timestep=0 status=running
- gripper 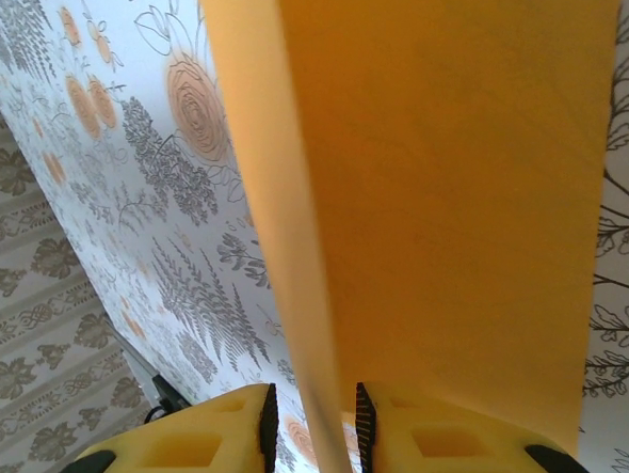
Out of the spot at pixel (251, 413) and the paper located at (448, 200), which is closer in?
The spot at pixel (251, 413)
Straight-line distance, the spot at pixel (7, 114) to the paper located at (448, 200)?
56.6 cm
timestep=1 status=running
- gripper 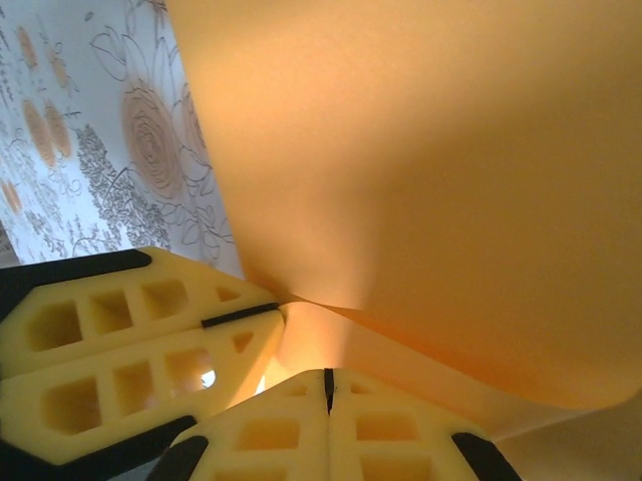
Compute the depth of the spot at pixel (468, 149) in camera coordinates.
6.2 cm
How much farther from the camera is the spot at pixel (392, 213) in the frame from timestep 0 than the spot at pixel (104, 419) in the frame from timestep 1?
3.1 cm
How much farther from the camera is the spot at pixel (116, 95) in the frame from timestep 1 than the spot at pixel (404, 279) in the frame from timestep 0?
2.5 cm
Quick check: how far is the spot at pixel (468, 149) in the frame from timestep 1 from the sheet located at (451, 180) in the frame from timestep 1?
0.6 cm
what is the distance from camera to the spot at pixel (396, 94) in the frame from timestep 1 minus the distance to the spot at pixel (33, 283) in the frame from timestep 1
-2.2 cm
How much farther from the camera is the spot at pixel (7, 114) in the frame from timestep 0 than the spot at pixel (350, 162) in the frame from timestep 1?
40.5 cm
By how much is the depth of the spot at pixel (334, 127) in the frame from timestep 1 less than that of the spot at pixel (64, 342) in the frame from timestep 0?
58.9 cm
